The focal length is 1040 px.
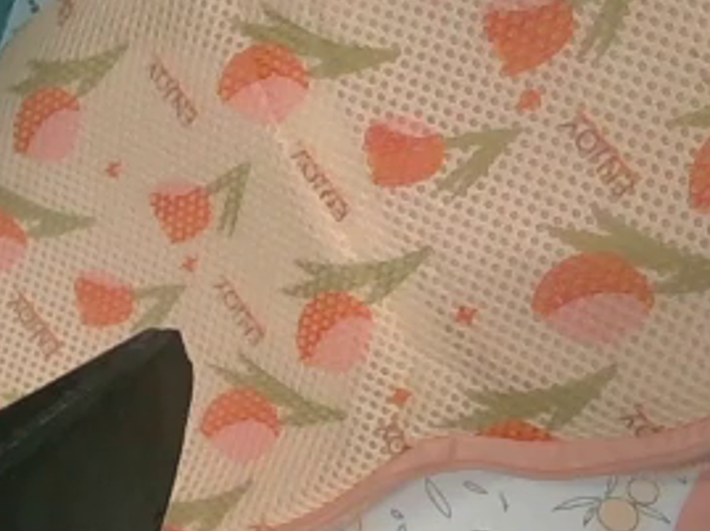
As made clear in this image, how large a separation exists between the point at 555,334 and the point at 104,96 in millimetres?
151

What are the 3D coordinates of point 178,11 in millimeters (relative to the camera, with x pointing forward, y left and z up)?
(287, 48, 69)

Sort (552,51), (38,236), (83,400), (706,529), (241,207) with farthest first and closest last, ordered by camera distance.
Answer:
(38,236)
(241,207)
(706,529)
(552,51)
(83,400)

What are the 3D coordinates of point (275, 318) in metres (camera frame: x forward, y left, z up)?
(0.293, 0.021, -0.014)

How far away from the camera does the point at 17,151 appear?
33.0 cm

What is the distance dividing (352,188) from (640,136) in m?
0.076

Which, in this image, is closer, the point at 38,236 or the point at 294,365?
the point at 294,365

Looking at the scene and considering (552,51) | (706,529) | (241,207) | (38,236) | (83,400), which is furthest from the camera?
(38,236)

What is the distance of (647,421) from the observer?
9.17 inches

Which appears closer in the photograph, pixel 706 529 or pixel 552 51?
pixel 552 51

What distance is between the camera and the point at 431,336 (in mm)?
264

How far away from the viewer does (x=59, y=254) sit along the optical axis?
13.07 inches

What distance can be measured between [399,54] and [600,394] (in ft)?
0.313

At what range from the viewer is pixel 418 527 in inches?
12.42

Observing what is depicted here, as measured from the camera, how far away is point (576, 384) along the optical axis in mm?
242

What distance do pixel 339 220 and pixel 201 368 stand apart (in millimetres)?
73

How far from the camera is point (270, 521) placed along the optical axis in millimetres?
299

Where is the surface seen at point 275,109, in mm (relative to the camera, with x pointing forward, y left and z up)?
(274, 20, 41)

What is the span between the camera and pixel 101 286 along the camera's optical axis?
0.328m

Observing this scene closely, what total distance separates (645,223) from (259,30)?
0.374ft

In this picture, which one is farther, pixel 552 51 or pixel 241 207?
pixel 241 207

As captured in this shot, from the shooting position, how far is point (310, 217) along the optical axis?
276mm
